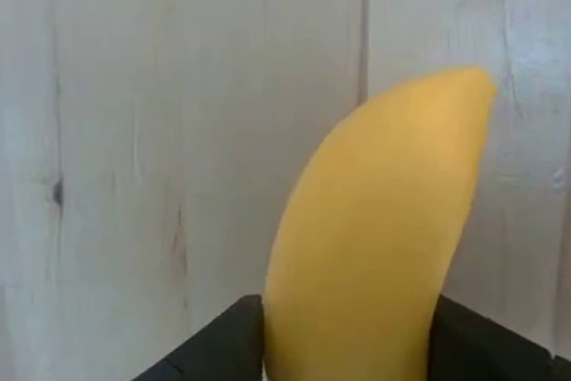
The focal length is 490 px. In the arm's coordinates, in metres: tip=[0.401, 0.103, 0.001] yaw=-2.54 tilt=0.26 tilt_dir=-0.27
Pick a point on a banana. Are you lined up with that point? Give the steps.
Banana: pixel (378, 204)
Spot straight below the gripper: (342, 311)
Gap right in the image ≈ 0.007 m
Gap up in the image ≈ 0.026 m
Image right, in the arm's axes = (cos(yaw), sin(yaw)) = (cos(-2.54), sin(-2.54)) = (-0.824, -0.566)
Image up, in the arm's axes = (-sin(yaw), cos(yaw)) = (0.566, -0.824)
Move = gap right × image right + gap up × image up = 0.007 × (-0.824, -0.566) + 0.026 × (0.566, -0.824) = (0.009, -0.025) m
Goal = tip + move = (0.401, 0.103) + (0.009, -0.025) = (0.410, 0.078) m
Length of the move = √(0.009² + (-0.025)²) = 0.027 m
Lined up (within 0.02 m)? 0.027 ≥ 0.02, so no
